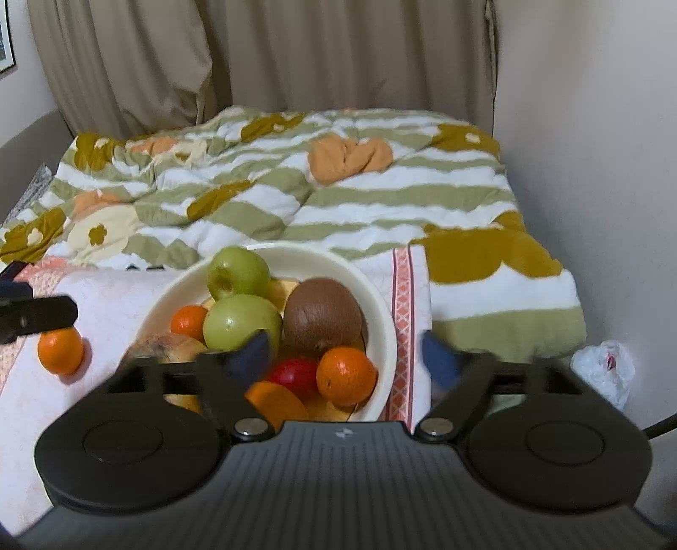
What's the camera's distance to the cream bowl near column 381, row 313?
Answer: 20.7 centimeters
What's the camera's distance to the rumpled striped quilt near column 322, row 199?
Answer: 71.0 centimeters
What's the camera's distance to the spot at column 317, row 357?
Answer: 19.7 centimeters
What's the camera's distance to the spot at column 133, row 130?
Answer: 118.7 centimeters
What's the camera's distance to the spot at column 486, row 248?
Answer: 39.6 centimeters
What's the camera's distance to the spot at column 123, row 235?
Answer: 68.0 centimeters
